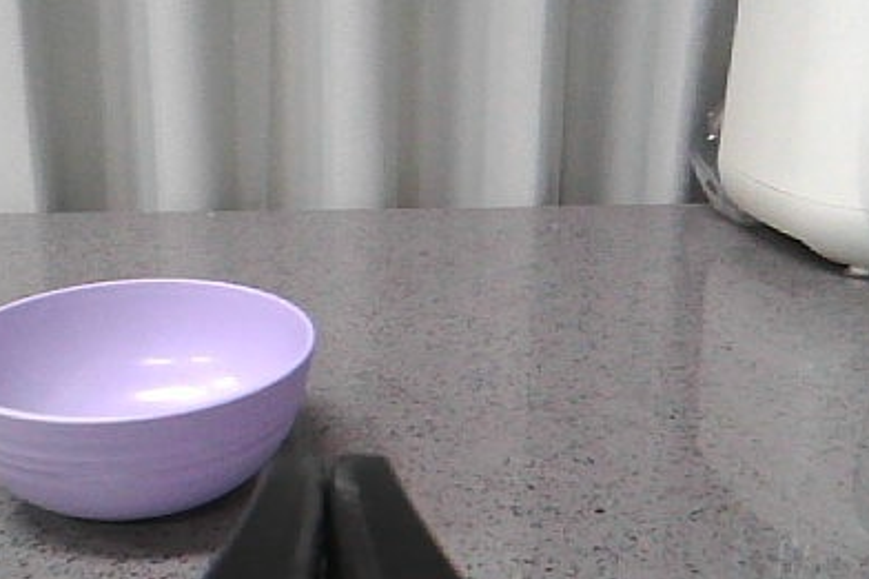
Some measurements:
- Teleop check — nudging the hand 10 centimetres forward, would it still be short of the lilac bowl? Write 1 for yes and 0 for no.
- 1
- Does the end effector need a leftward or rightward shift to align with the lilac bowl? Use a full sentence.
- Relative to my fingers, the lilac bowl is on my left.
